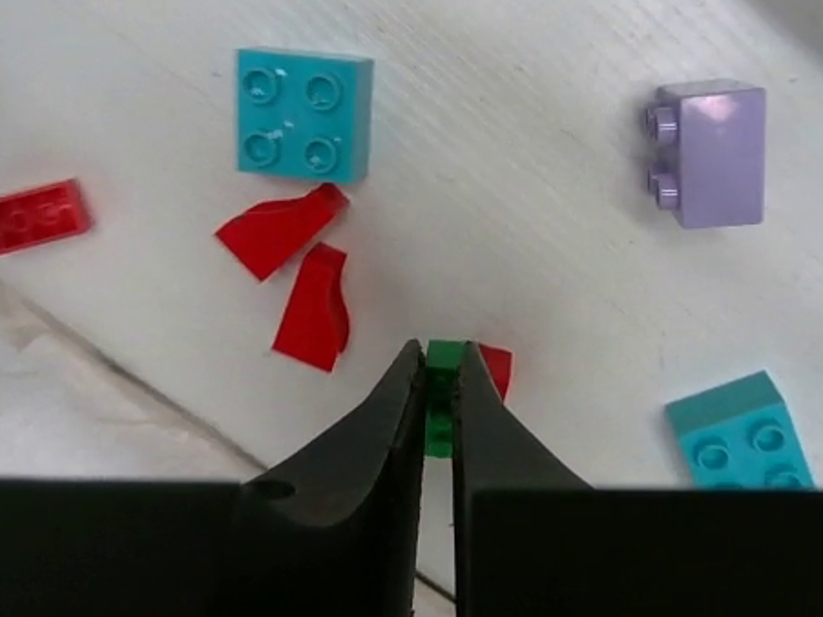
### If a scanner bar swept this photo starting at its right side, which would it pass over later, the purple lego at [705, 125] or the red lego at [24, 219]?
(1) the purple lego
(2) the red lego
2

### If the left and right halves of the photo were swapped, would the red lego at [24, 219] end up in the left half?
(1) no
(2) yes
1

### If the hand sits mid-frame, which side of it, right or left, has more room to spare because of the purple lego at [705, 125]?
(1) left
(2) right
1

